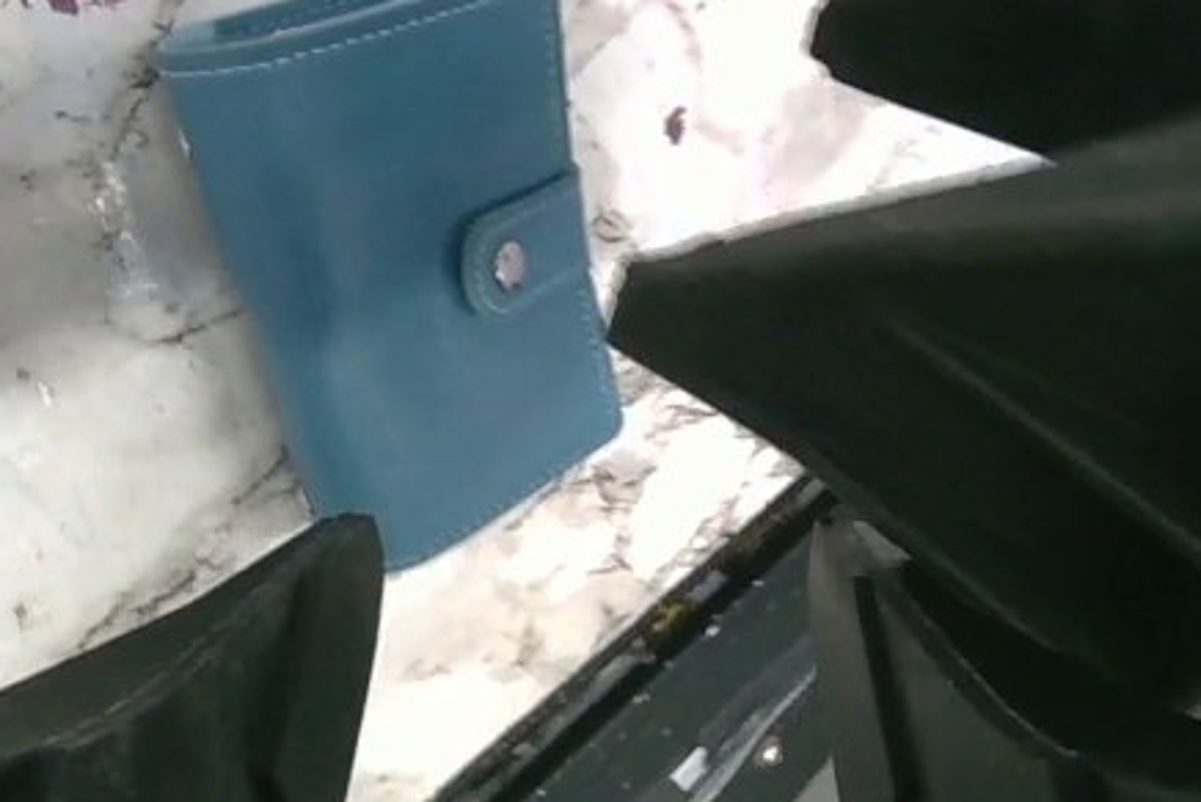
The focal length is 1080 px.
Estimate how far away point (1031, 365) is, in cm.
10.9
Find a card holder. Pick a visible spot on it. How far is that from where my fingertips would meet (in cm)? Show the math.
Where the fingertips would meet: at (593, 545), depth ≈ 14.9 cm
Card holder: at (373, 125), depth ≈ 18.2 cm
Forward = object depth − fingertip depth = 18.2 − 14.9 = 3.3 cm
Right of the fingertips ≈ -3.9 cm
Down from the fingertips ≈ -6.6 cm
Straight-line distance = √(forward² + right² + down²) = √(3.3² + (-3.9)² + (-6.6)²) = 8.3 cm
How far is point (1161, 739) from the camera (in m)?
0.07
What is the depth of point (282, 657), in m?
0.11
